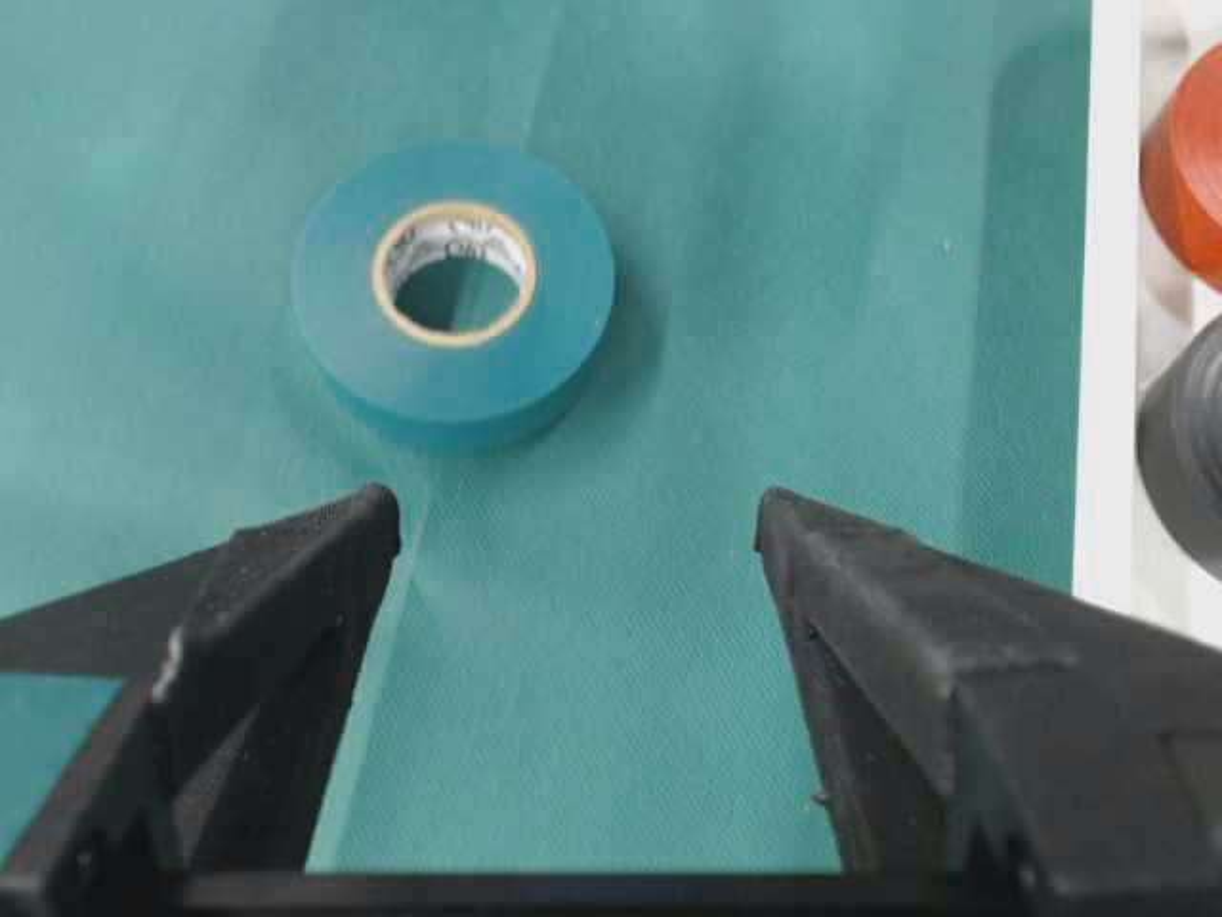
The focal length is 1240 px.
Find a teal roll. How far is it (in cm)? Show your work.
Position in the image: (552, 285)
Endpoints: (293, 293), (613, 293)
Apparent span = 613 − 293 = 320 px
Real span ≈ 7.1 cm
Distance = focal length × real span / apparent span = 1240 × 7.1 / 320 = 27.5 cm
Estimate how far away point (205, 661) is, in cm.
9.4
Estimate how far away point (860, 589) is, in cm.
11.5
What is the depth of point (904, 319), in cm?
29.9
